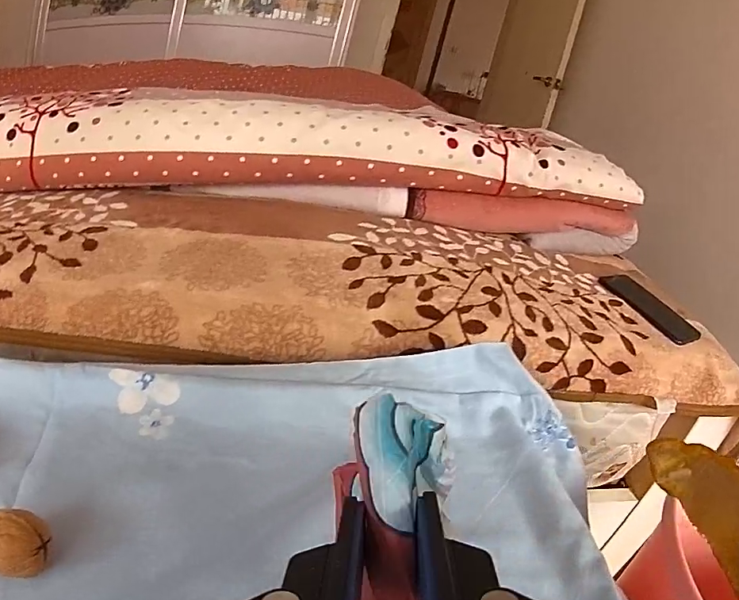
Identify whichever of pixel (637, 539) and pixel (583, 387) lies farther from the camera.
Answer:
pixel (637, 539)
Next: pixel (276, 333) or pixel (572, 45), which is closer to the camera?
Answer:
pixel (276, 333)
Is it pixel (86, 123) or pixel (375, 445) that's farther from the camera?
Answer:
pixel (86, 123)
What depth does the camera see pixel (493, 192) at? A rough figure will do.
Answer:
0.62 meters
